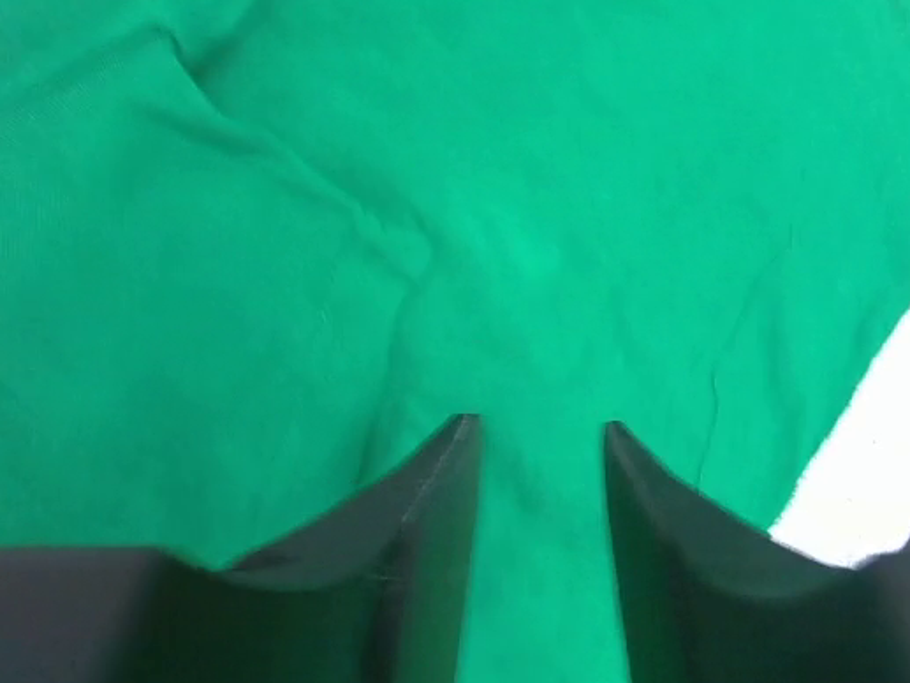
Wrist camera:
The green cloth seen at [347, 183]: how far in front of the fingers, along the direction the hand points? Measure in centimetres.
6.8 cm
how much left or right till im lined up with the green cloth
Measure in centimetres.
left by 5.0 cm
